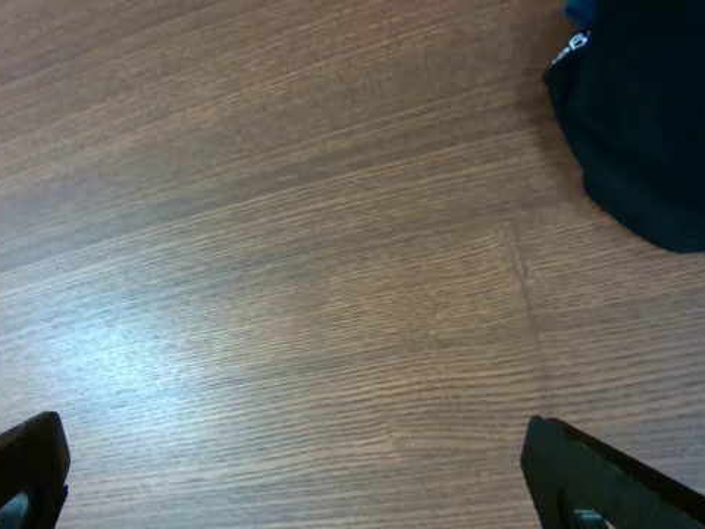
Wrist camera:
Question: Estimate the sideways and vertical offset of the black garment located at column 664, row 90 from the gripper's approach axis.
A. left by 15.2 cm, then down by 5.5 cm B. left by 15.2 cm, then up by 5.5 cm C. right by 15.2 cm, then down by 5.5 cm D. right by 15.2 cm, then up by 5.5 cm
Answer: D

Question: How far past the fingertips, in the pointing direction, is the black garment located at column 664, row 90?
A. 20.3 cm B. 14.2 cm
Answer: B

